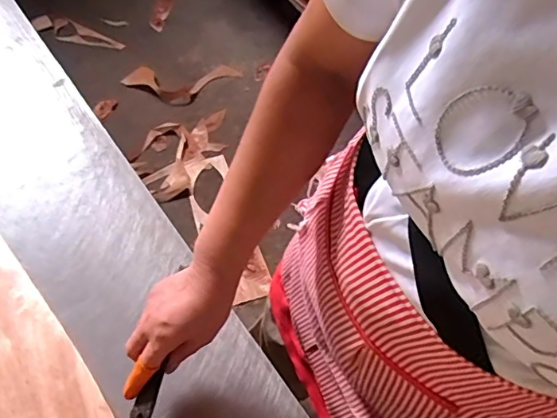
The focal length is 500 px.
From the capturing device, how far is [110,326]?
542 mm

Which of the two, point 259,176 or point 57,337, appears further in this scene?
point 57,337

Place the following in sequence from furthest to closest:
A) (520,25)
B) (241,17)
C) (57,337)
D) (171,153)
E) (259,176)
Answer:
(241,17) > (171,153) > (57,337) > (259,176) > (520,25)

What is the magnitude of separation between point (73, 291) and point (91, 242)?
69 millimetres

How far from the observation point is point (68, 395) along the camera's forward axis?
1.582ft

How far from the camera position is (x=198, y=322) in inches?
17.75

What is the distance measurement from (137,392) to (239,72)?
1643 millimetres

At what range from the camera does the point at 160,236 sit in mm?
628

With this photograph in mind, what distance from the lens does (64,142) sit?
0.700 metres

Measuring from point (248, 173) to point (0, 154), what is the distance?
0.434 metres

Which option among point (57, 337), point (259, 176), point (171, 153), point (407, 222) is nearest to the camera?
point (407, 222)

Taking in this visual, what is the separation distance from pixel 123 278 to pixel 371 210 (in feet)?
1.118

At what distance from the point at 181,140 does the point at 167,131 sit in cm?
6.1

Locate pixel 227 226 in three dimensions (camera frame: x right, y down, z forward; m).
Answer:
(-0.046, 0.015, 0.445)

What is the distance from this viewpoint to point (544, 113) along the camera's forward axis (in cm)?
21.1

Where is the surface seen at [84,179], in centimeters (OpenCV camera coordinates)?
(-26.1, -4.0, 66.5)

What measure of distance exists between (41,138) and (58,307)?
276 mm

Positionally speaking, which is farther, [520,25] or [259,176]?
[259,176]

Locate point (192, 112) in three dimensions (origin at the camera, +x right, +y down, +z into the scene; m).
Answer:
(-0.311, -0.346, 1.793)

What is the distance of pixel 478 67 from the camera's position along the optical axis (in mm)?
220

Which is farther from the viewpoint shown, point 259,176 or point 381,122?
point 259,176

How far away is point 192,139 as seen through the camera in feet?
5.441

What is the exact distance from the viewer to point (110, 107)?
5.822 ft
